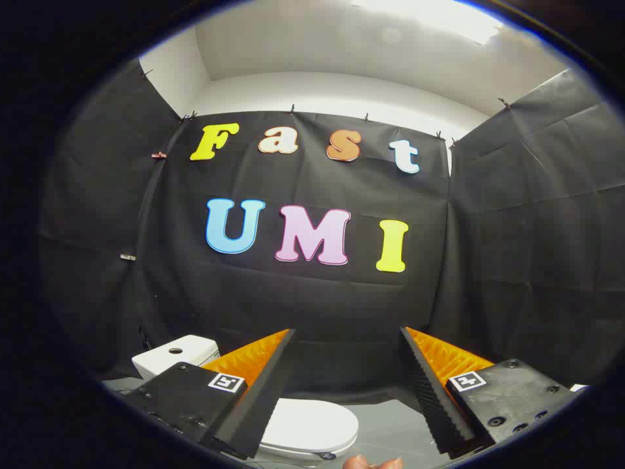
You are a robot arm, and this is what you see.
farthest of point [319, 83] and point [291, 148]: Point [319, 83]
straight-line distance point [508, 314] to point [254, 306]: 1256 mm
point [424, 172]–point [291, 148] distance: 839 mm
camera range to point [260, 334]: 1028 mm
